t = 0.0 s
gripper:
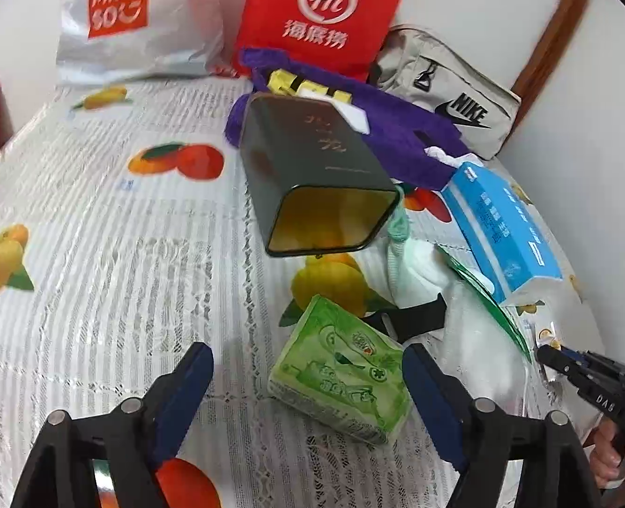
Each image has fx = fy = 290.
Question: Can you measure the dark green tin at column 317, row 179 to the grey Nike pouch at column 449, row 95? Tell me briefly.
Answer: They're about 440 millimeters apart.

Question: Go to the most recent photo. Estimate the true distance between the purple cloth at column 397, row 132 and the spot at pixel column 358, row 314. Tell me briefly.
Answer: 317 millimeters or so.

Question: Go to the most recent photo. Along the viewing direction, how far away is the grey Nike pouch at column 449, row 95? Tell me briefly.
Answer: 419 millimeters.

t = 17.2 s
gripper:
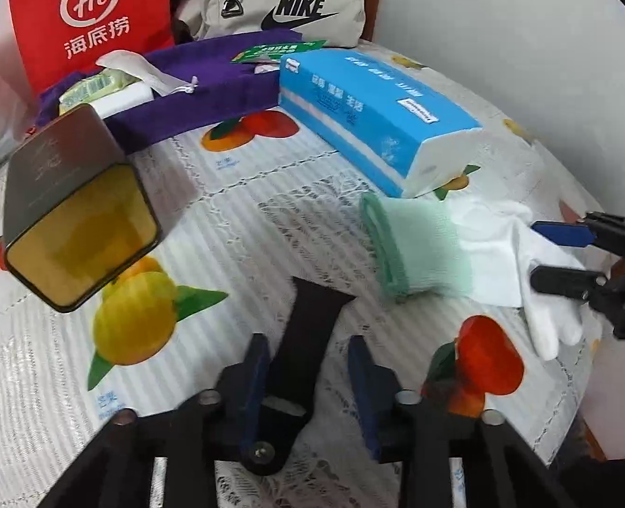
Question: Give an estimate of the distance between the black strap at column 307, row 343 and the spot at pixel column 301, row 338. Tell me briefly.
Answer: About 4 millimeters apart.

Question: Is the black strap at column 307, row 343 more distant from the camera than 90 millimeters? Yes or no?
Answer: Yes.

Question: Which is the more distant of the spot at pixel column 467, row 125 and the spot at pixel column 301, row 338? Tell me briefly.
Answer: The spot at pixel column 467, row 125 is farther.

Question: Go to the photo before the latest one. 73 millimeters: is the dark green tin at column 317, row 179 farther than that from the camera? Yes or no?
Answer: Yes.

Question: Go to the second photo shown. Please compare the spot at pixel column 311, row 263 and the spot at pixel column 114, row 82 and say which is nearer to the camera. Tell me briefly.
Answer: I'd say the spot at pixel column 311, row 263.

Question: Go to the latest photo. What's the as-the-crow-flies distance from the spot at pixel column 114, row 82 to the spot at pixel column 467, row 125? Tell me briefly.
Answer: Straight line: 302 millimeters.

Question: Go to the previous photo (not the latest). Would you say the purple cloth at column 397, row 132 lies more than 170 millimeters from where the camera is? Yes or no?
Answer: Yes.

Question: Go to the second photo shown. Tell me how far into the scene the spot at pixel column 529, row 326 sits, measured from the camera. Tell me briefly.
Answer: It's about 141 millimeters away.

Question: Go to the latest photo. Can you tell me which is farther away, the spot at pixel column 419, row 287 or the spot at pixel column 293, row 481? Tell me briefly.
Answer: That would be the spot at pixel column 419, row 287.

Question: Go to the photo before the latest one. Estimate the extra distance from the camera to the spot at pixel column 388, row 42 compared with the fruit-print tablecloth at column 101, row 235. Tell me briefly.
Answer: Close to 265 millimeters.

